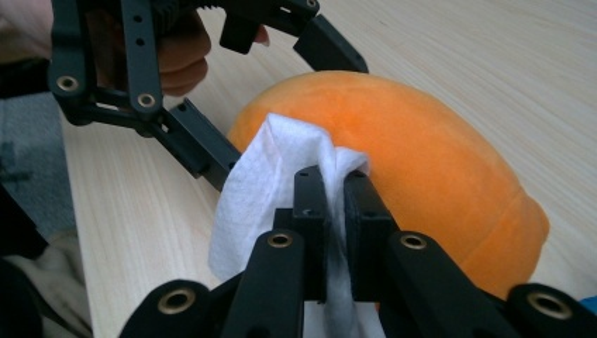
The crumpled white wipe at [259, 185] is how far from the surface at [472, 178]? Looks like 0.072 meters.
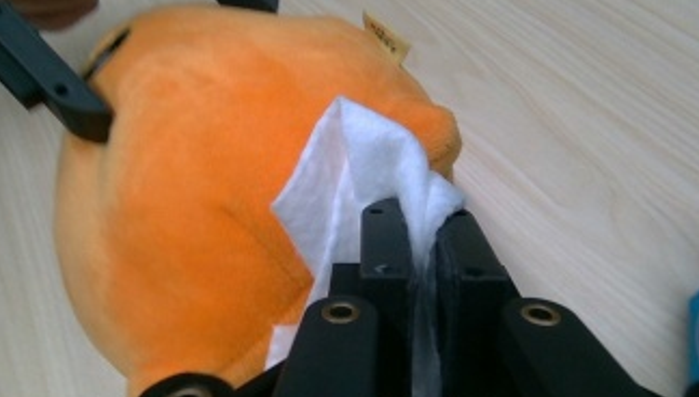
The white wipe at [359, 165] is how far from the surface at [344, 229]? Looks like 0.014 meters.
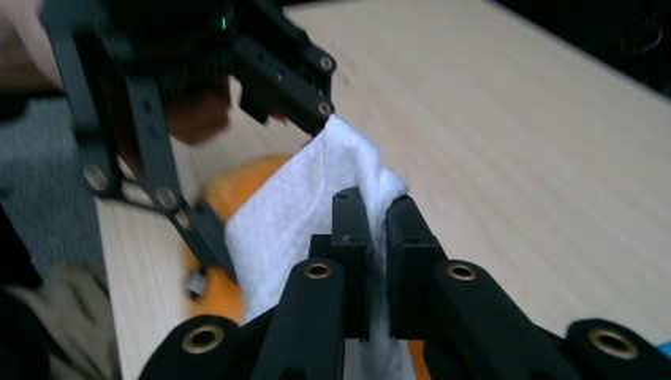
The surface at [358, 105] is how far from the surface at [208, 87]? Looks like 0.223 meters.
